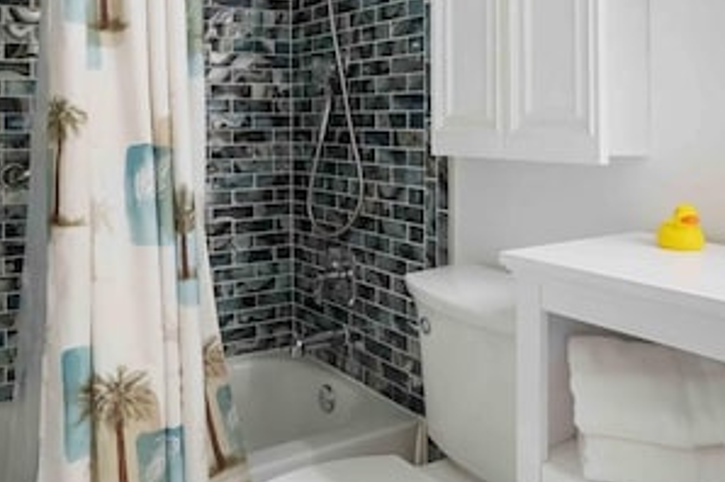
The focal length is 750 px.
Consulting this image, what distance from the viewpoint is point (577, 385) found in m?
1.23

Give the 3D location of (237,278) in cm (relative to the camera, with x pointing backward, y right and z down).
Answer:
(-260, -43, 12)

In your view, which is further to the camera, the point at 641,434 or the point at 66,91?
the point at 66,91

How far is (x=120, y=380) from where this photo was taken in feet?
5.03

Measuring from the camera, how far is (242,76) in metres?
2.51

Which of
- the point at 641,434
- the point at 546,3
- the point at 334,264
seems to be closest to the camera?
the point at 641,434

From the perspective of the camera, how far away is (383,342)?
2.26m

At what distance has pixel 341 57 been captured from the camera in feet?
7.55

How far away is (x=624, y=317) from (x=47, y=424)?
43.4 inches

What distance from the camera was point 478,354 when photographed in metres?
1.59

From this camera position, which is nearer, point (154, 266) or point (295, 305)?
point (154, 266)

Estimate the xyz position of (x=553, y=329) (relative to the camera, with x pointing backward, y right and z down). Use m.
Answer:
(-1.29, 0.32, 0.14)

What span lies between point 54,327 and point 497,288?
0.91 meters

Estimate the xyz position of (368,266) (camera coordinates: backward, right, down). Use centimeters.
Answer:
(-230, 2, 7)

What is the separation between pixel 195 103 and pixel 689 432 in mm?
1117

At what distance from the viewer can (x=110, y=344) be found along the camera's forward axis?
1.52 meters

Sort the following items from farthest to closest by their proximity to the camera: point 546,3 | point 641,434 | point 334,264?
point 334,264, point 546,3, point 641,434

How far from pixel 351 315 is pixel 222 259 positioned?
503mm

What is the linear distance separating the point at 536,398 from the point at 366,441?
30.7 inches

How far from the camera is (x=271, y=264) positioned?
2.66 m

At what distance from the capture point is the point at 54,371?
1494 millimetres

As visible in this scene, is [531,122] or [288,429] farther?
[288,429]

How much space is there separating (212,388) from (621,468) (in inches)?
36.2
